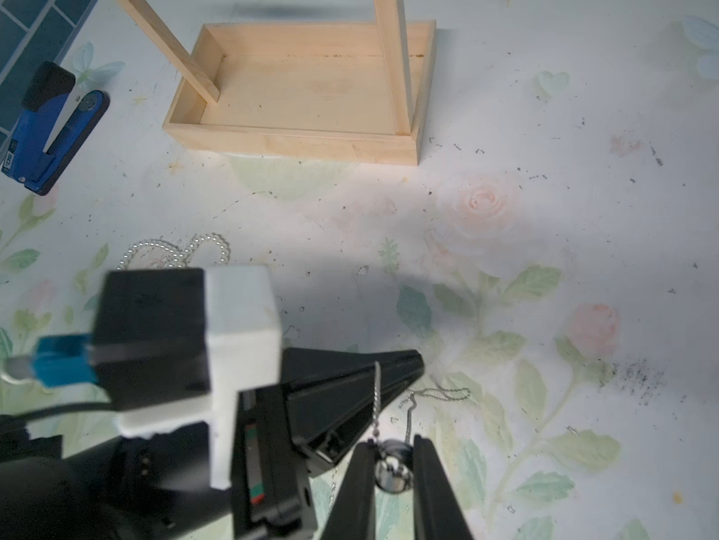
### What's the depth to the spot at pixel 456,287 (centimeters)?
roughly 29.3cm

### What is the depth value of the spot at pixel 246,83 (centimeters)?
roughly 43.7cm

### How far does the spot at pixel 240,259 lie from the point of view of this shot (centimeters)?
roughly 36.0cm

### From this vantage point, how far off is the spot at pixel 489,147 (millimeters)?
roughly 329mm

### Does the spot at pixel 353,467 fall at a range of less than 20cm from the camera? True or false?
true

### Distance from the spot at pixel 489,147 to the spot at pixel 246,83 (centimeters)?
roughly 33.5cm

